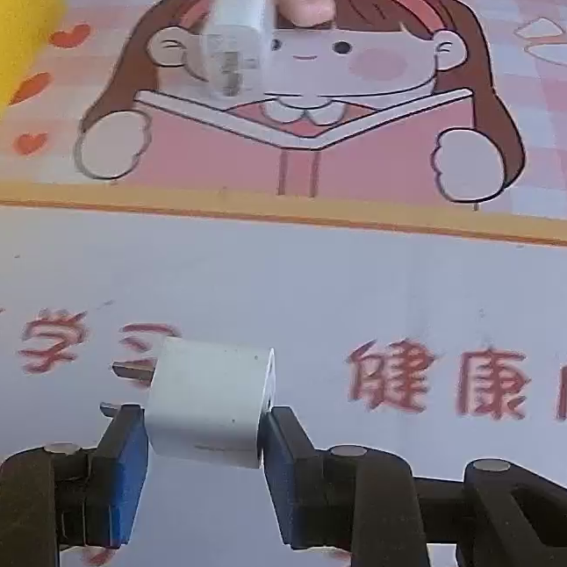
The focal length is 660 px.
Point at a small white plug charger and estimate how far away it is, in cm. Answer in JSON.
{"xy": [211, 405], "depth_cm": 13.9}
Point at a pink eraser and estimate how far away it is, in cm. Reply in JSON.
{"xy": [305, 3], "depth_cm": 32.1}
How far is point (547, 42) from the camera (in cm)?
31.4
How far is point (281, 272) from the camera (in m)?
0.248
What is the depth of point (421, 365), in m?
0.217
